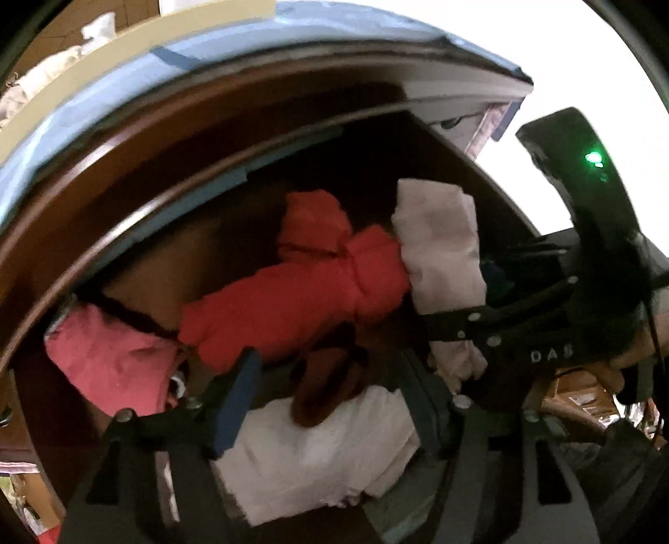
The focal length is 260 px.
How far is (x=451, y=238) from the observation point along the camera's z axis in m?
0.135

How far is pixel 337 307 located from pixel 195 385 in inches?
4.15

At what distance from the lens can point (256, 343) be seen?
0.132m

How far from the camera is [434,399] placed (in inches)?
3.00

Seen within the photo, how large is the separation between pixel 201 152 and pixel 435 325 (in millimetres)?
148

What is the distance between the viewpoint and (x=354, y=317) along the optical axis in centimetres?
15.2

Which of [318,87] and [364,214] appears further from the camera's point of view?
[364,214]

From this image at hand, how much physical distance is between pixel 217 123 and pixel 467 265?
5.72 inches

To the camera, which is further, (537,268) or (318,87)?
(537,268)

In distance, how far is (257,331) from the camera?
13.3cm

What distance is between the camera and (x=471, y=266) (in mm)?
131

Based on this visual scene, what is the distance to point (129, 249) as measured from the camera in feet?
0.585

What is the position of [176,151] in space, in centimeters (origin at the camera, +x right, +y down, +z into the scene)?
(-6.1, -5.5, 8.0)

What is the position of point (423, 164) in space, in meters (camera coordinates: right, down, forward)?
(0.083, -0.105, 0.193)

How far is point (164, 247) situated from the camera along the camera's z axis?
7.34 inches

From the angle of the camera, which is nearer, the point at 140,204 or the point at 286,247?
the point at 140,204

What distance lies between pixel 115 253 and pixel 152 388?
5.36 inches

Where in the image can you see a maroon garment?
(321, 389)
